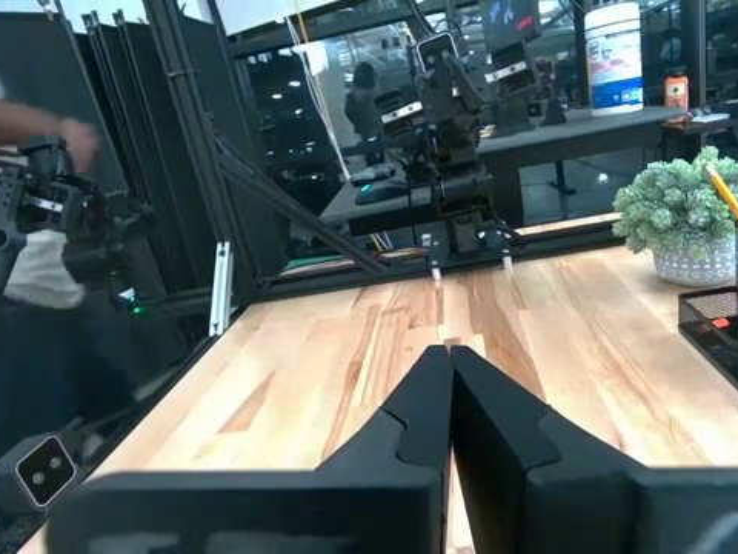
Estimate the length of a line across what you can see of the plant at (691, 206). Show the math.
Real span ≈ 10.4 cm
Edge pixels: (658, 161), (717, 241)
Apparent span = √((717 - 658)² + (241 - 161)²) = 99 px
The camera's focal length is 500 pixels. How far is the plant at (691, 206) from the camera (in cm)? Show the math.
Depth = focal length × real span / apparent span = 500 × 10.4 / 99 = 52.5 cm
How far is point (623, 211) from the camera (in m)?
0.551
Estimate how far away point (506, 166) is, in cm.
100.9
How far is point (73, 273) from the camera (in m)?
0.782
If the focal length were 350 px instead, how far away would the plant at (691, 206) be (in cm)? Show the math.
Depth = focal length × real span / apparent span = 350 × 10.4 / 99 = 36.8 cm
